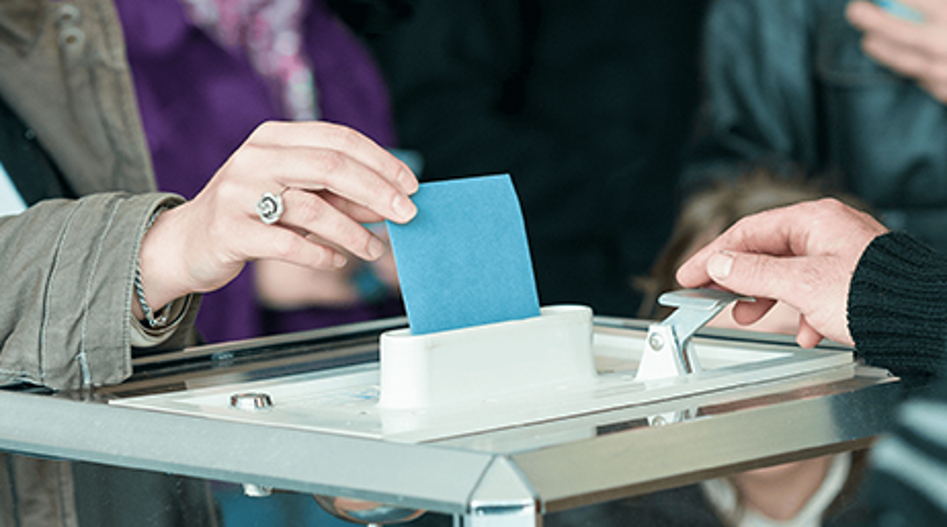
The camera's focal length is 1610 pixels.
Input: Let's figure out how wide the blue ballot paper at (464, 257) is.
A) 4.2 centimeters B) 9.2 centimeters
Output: B) 9.2 centimeters
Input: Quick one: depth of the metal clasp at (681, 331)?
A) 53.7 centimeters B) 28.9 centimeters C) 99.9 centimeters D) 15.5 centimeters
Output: C) 99.9 centimeters
